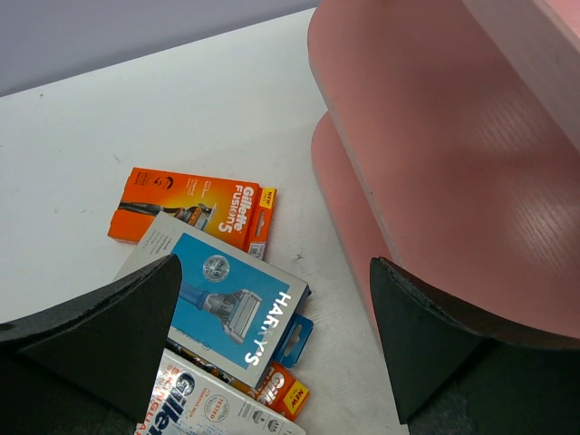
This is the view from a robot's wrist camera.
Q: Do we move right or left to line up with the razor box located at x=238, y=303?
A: left
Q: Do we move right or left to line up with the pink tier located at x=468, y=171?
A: right
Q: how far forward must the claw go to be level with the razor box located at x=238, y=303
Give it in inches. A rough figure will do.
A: 3
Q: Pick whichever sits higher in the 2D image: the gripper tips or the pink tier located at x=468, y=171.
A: the pink tier located at x=468, y=171
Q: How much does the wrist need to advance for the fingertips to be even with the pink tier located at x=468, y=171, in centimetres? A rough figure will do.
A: 10
